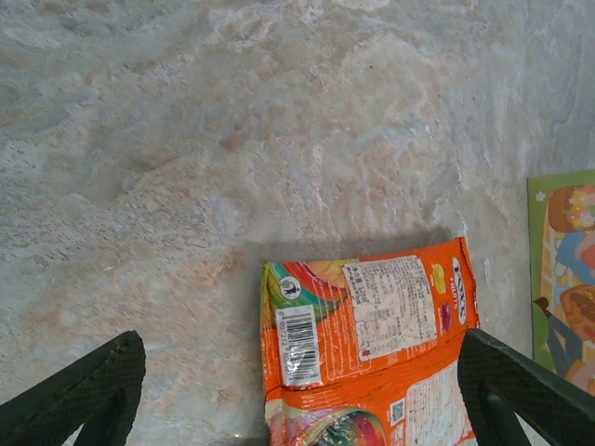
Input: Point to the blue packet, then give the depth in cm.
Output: This photo doesn't show any blue packet.
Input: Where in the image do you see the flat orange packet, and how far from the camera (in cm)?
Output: (x=372, y=317), 18.5 centimetres
